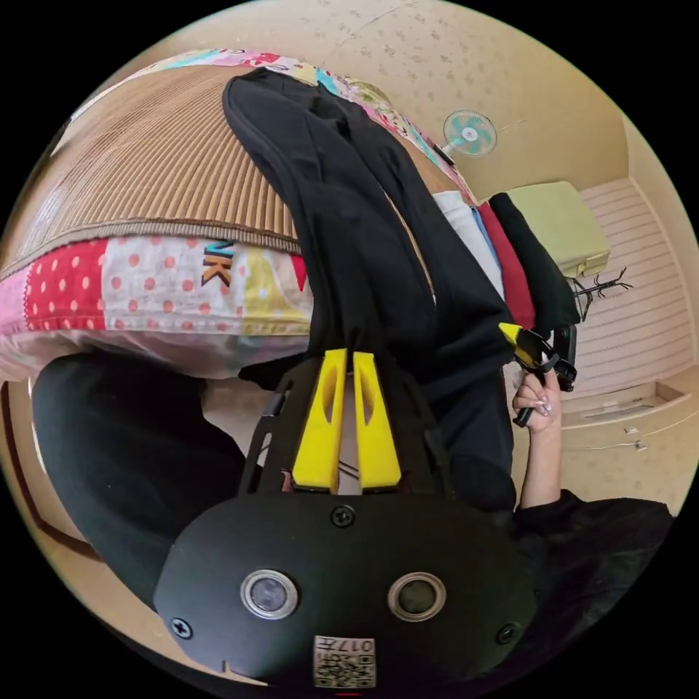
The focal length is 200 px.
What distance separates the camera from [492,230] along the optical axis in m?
0.467

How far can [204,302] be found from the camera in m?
0.150

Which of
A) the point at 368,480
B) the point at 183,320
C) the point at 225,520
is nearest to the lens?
the point at 225,520

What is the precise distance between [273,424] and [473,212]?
0.763 metres

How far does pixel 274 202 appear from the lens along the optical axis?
17.2 centimetres

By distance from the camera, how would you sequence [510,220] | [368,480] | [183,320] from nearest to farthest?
1. [368,480]
2. [183,320]
3. [510,220]

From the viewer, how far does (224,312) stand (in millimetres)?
163

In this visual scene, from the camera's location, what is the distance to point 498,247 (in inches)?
18.65

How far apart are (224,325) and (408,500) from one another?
197mm

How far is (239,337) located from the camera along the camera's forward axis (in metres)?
0.191

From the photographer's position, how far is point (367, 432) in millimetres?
76

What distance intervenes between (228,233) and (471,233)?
2.064ft

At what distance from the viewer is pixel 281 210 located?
0.175 metres

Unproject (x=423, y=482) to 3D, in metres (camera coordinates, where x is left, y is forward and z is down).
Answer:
(-0.024, 0.060, 0.042)

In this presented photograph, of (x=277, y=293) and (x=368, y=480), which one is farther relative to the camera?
(x=277, y=293)

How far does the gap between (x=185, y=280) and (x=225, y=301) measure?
0.137 ft

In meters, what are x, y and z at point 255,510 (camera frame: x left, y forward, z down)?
(0.028, 0.045, 0.043)

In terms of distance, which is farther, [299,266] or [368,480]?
[299,266]

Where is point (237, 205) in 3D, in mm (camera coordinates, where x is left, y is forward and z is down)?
(112, 147, -147)

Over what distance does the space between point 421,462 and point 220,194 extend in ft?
0.864

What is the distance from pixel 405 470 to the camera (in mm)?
64

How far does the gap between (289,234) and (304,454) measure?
19.5 cm

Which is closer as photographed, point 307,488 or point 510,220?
point 307,488
